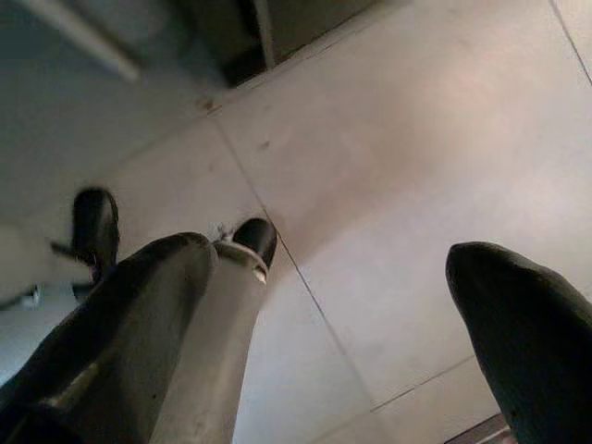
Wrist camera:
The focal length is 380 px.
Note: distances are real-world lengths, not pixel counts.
(1) Distance between the spot at pixel (366, 252) and the spot at pixel (335, 30) please
A rough figure will do.
Solution: About 357 mm apart.
(2) Could you estimate how far the spot at pixel (575, 146) is from the camera? A rough figure will do.
Solution: About 624 mm from the camera.
(3) distance the spot at pixel (309, 212) and the spot at pixel (332, 226)
A rough figure will do.
Solution: roughly 44 mm
(4) If I drew a straight line from the spot at pixel (575, 146) to the spot at pixel (90, 255), how long would it be? A rough figure will do.
Solution: Just about 803 mm.
(5) Guess how far the spot at pixel (335, 30) is from the lens. A rough figure will do.
Solution: The depth is 580 mm.
(6) How far is the spot at pixel (366, 252) from where the picture was taken? A rough figure will do.
Solution: 620 mm from the camera.
